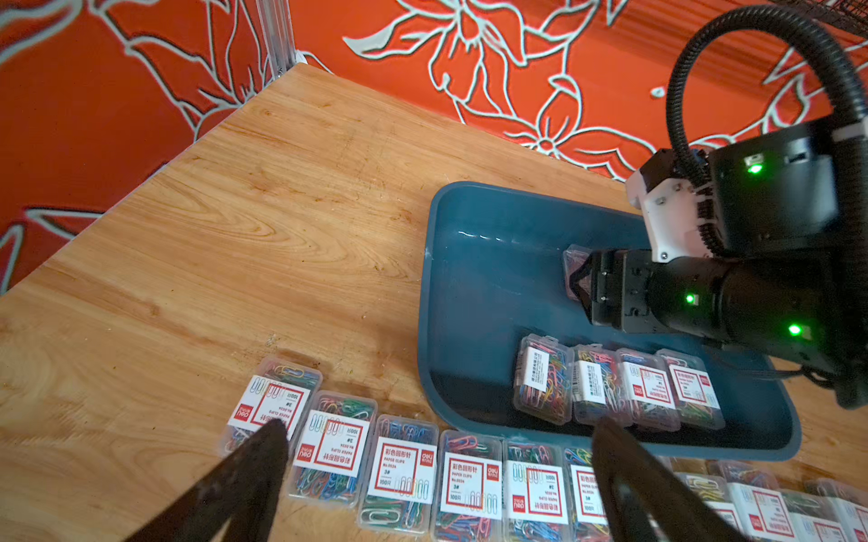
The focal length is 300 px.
In the left-right direction, how far is the storage box seen at (474, 291) from the fingers (mm)? Just the number. Use signs: + is right.
Answer:
+42
What's the z-distance of the storage box seen at (474, 291) from the camera (mm)? Just the number.
Answer:
357
